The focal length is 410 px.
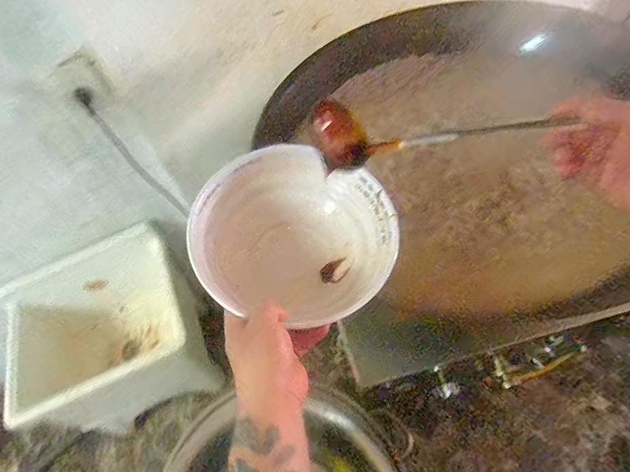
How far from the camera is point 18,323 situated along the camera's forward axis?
1225 millimetres

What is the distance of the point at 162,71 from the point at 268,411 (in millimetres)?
860

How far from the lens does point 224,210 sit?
1.530 feet

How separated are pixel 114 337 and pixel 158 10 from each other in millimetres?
1051

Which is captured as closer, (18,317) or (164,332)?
(18,317)

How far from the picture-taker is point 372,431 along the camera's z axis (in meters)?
0.892

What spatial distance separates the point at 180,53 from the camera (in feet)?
3.016

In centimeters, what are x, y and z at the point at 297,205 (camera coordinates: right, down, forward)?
(-2.1, -3.6, 48.9)

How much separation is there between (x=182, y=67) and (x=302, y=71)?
0.310 m

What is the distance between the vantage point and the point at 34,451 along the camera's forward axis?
1543 millimetres

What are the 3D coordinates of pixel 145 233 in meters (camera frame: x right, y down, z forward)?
(-0.542, -0.008, 1.298)

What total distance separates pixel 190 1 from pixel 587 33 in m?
0.771

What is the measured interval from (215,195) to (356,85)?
511 millimetres

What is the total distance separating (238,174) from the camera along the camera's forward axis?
466 mm

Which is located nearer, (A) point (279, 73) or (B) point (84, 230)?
(A) point (279, 73)

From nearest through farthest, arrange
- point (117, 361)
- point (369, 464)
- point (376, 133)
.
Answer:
point (369, 464) → point (376, 133) → point (117, 361)

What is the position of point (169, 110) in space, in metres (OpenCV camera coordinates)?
(-0.354, -0.306, 0.987)

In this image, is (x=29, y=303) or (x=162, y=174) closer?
(x=162, y=174)

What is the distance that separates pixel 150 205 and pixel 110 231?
0.196 metres

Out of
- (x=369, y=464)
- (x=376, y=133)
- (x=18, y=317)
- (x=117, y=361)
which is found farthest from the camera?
(x=117, y=361)

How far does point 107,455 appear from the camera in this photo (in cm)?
143.1

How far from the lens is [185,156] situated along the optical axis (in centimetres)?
106.0

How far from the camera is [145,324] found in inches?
55.65
